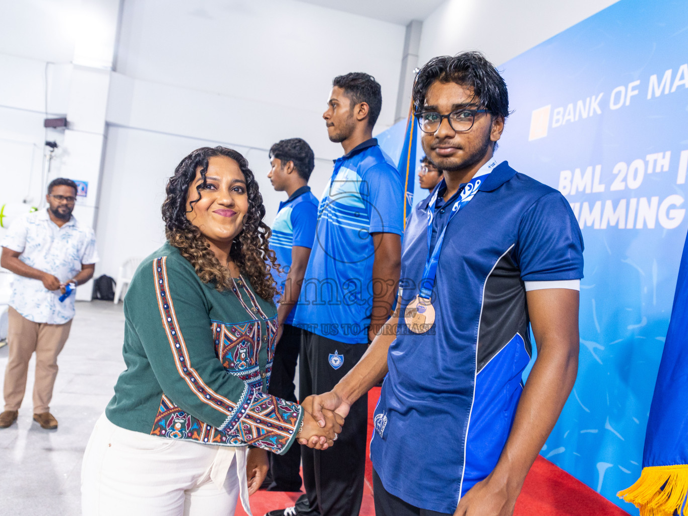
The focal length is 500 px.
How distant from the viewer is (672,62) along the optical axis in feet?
7.79

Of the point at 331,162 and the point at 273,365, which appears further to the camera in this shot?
the point at 331,162

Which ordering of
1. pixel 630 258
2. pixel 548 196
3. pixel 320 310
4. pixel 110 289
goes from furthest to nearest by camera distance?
1. pixel 110 289
2. pixel 630 258
3. pixel 320 310
4. pixel 548 196

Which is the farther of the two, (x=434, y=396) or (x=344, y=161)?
(x=344, y=161)

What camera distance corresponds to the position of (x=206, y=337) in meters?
1.18

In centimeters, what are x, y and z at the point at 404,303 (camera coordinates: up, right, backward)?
(-12, 16, -130)

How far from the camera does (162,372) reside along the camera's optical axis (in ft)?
3.74

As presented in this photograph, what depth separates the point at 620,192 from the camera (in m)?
2.63

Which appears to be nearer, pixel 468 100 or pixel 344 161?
pixel 468 100

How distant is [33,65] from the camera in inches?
340

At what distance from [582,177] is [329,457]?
2.16 m

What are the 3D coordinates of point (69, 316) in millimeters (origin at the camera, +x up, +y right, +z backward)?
(-401, -1875, -3480)

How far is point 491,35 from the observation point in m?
6.39

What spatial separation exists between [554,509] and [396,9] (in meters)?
8.46

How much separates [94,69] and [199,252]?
8578 mm

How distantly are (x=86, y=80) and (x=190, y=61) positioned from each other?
172 cm

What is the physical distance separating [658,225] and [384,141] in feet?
15.0

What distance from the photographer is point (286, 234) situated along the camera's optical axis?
2813 mm

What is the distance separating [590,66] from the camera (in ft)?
9.70

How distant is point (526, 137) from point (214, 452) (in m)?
3.16

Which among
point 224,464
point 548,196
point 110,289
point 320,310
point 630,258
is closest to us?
point 548,196

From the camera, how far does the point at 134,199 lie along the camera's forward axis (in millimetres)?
8970

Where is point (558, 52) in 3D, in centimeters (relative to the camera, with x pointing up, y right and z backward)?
(137, 142, -329)
